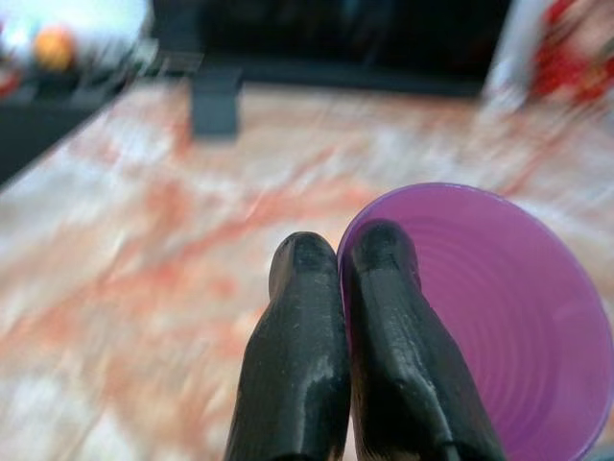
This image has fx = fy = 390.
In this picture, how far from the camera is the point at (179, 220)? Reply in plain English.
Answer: Maybe 0.392 metres.
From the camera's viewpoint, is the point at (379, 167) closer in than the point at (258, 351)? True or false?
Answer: false
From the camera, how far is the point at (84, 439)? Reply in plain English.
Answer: Somewhere near 0.218 metres.
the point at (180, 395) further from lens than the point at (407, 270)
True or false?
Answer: true
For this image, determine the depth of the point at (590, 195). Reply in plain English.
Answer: About 0.476 metres.
